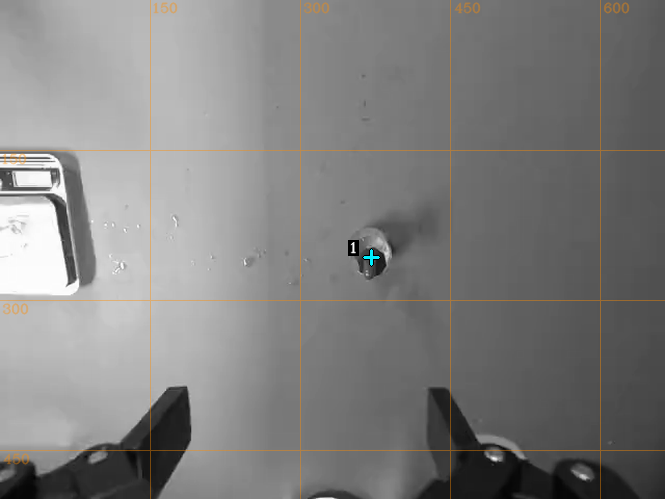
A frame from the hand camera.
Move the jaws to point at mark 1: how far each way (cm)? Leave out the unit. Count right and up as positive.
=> (+5.2, +1.0)
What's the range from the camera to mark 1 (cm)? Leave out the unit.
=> 47.8
